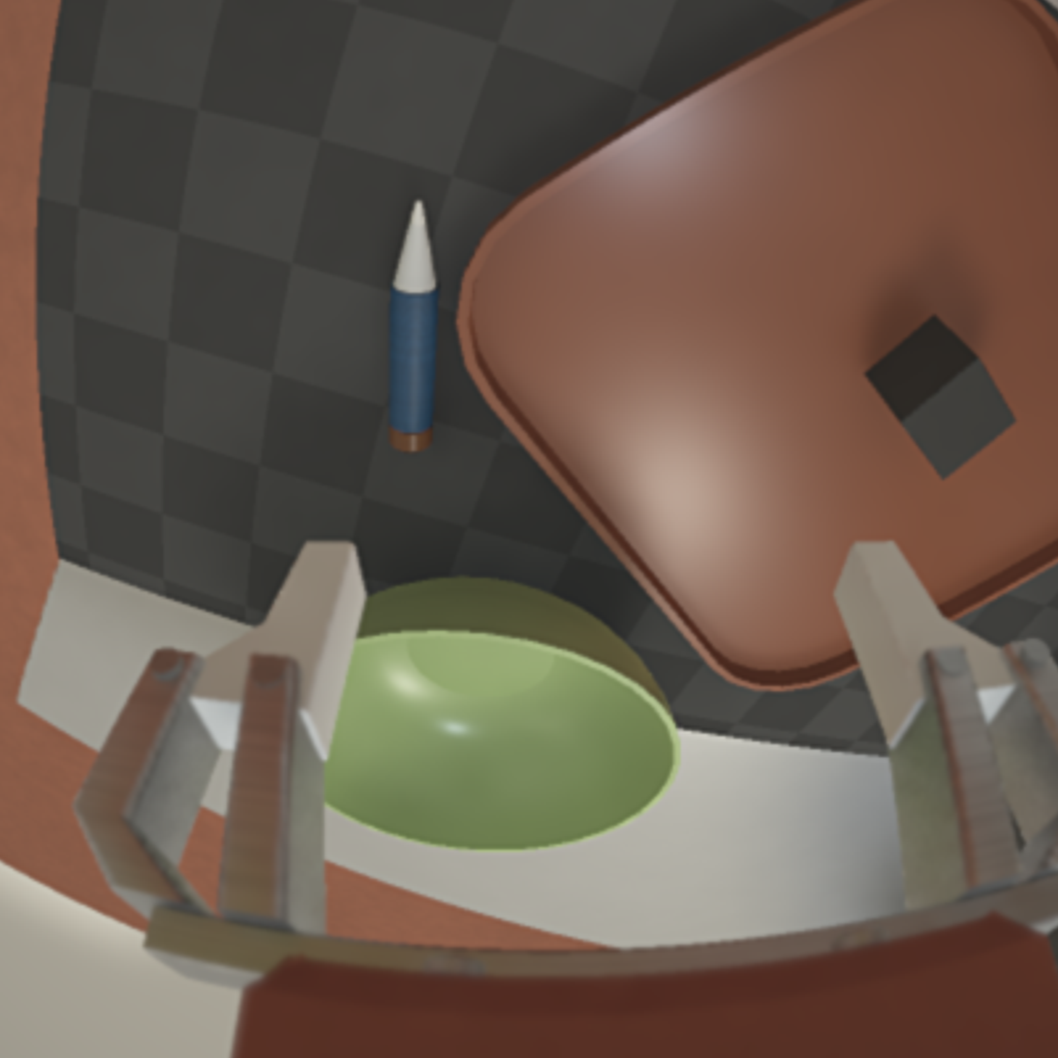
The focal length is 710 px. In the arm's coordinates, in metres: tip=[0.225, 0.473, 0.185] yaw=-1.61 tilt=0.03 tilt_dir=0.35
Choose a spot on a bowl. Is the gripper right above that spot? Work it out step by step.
Bowl: at (494, 721)
Where the gripper would land: (579, 258)
Offset right in the picture ≈ -0.039 m
Offset up in the picture ≈ -0.252 m
Picture right, in the arm's axes = (cos(yaw), sin(yaw)) = (cos(-1.61), sin(-1.61)) = (-0.039, -0.999)
Picture up, in the arm's axes = (-sin(yaw), cos(yaw)) = (0.999, -0.039)
Move = offset right × picture right + offset up × picture up = -0.039 × (-0.039, -0.999) + (-0.252) × (0.999, -0.039) = (-0.250, 0.049) m
Goal = tip + move = (0.225, 0.473) + (-0.250, 0.049) = (-0.025, 0.522) m
Length of the move = √((-0.250)² + 0.049²) = 0.255 m
Lined up (within 0.02 m)? 0.255 ≥ 0.02, so no
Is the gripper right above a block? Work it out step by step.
Block: at (940, 397)
Where the gripper would land: (579, 258)
Offset right in the picture ≈ 0.125 m
Offset up in the picture ≈ -0.029 m
Picture right, in the arm's axes = (cos(yaw), sin(yaw)) = (cos(-1.61), sin(-1.61)) = (-0.039, -0.999)
Picture up, in the arm's axes = (-sin(yaw), cos(yaw)) = (0.999, -0.039)
Move = offset right × picture right + offset up × picture up = 0.125 × (-0.039, -0.999) + (-0.029) × (0.999, -0.039) = (-0.034, -0.124) m
Goal = tip + move = (0.225, 0.473) + (-0.034, -0.124) = (0.191, 0.349) m
Length of the move = √((-0.034)² + (-0.124)²) = 0.129 m
Lined up (within 0.02 m)? 0.129 ≥ 0.02, so no
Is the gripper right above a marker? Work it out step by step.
Marker: at (412, 341)
Where the gripper would land: (579, 258)
Offset right in the picture ≈ -0.057 m
Offset up in the picture ≈ -0.025 m
Picture right, in the arm's axes = (cos(yaw), sin(yaw)) = (cos(-1.61), sin(-1.61)) = (-0.039, -0.999)
Picture up, in the arm's axes = (-sin(yaw), cos(yaw)) = (0.999, -0.039)
Move = offset right × picture right + offset up × picture up = -0.057 × (-0.039, -0.999) + (-0.025) × (0.999, -0.039) = (-0.023, 0.058) m
Goal = tip + move = (0.225, 0.473) + (-0.023, 0.058) = (0.202, 0.531) m
Length of the move = √((-0.023)² + 0.058²) = 0.062 m
Lined up (within 0.02 m)? 0.062 ≥ 0.02, so no
